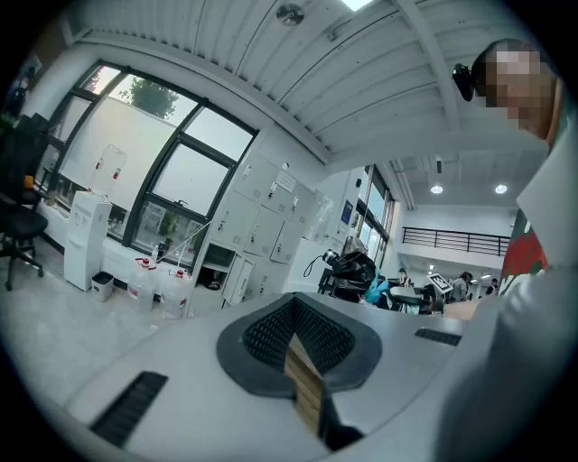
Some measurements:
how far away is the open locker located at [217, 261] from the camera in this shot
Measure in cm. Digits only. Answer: 133.5
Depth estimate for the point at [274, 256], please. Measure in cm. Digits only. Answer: 138.9
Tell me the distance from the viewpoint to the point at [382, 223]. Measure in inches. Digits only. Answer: 192.4
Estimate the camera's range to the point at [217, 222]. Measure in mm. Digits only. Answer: 1059
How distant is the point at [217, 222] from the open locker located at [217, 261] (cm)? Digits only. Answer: 51.7
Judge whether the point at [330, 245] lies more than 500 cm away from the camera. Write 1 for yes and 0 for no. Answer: 0
